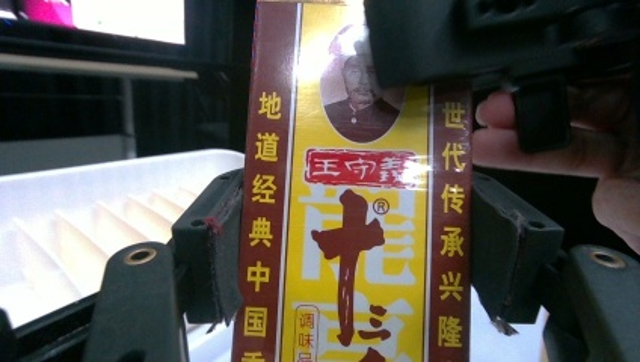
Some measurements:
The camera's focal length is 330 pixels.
Q: distance between pixel 153,50 and pixel 70,20?
[A] 0.71 m
[B] 1.52 m
[C] 0.33 m
[D] 0.15 m
[C] 0.33 m
distance from camera to pixel 485,255?
[A] 0.20 m
[B] 0.14 m
[C] 0.07 m
[D] 0.10 m
[C] 0.07 m
Work out how far pixel 70,20 is from the camera's viewpoint.
[A] 1.30 m
[B] 2.39 m
[A] 1.30 m
So how far away from us is pixel 95,15 in this picture?
[A] 2.58 m
[B] 1.36 m
[C] 0.72 m
[B] 1.36 m
How much distance separates the camera from pixel 468,291?
[A] 0.01 m
[B] 0.07 m
[C] 0.04 m
[D] 0.02 m
[B] 0.07 m
I want to know how far pixel 124,245 is from the camera.
[A] 0.06 m
[B] 0.25 m
[C] 0.12 m
[D] 0.03 m
[B] 0.25 m
How far away does pixel 126,79 sit from the point where this was shot?
[A] 1.52 m
[B] 0.71 m
[C] 0.33 m
[D] 0.15 m
[A] 1.52 m
Depth estimate for pixel 153,50, please.
[A] 5.25 m
[B] 2.87 m
[C] 0.85 m
[D] 1.57 m
[D] 1.57 m
